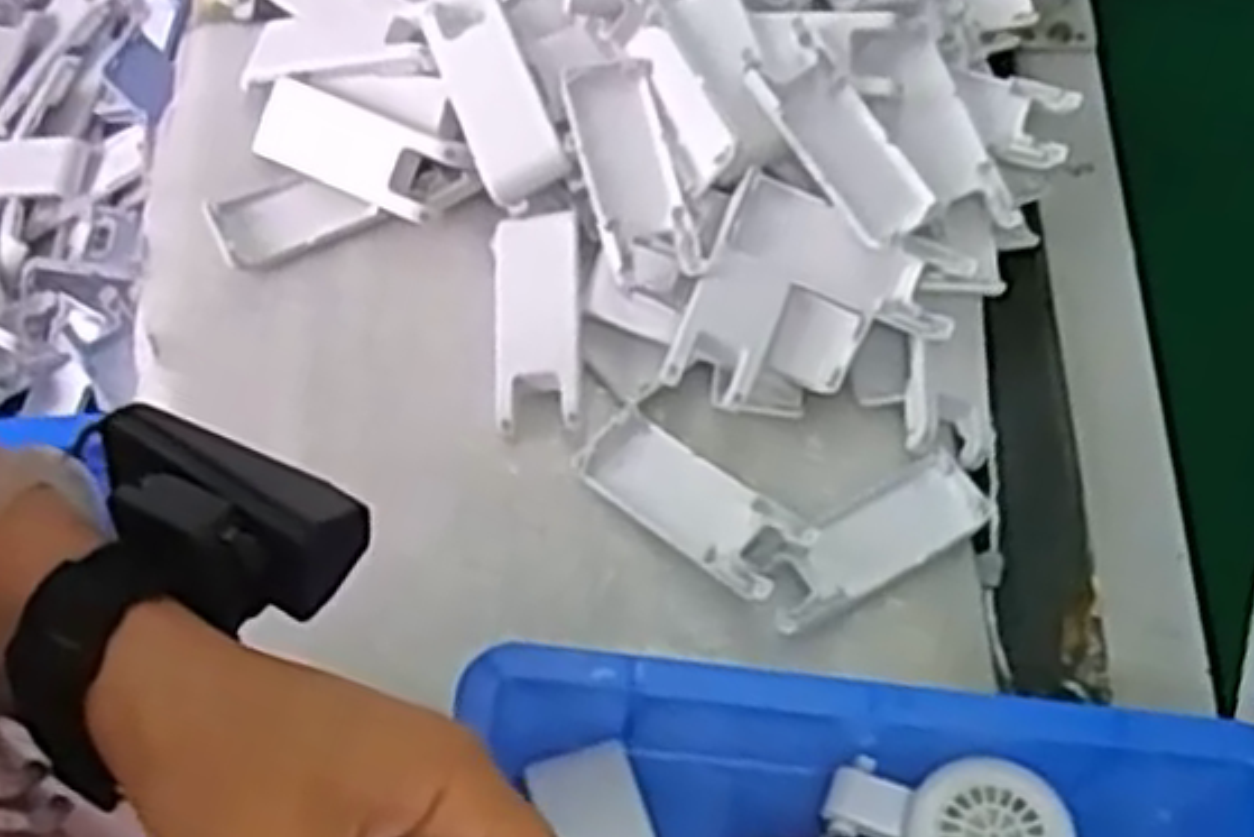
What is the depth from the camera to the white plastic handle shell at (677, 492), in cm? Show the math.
Opposite edges: (584, 446), (776, 578)
Real span parallel to the image plane ≈ 9.7 cm
Apparent span = sqrt((776 - 584)^2 + (578 - 446)^2) = 233 px
Focal length ≈ 1440 px
Distance from the camera = focal length * real span / apparent span = 1440 * 9.7 / 233 = 59.9 cm
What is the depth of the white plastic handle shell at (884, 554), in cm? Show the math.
Opposite edges: (775, 622), (984, 494)
Real span parallel to the image plane ≈ 10.2 cm
Apparent span = sqrt((984 - 775)^2 + (622 - 494)^2) = 245 px
Distance from the camera = focal length * real span / apparent span = 1440 * 10.2 / 245 = 60.0 cm
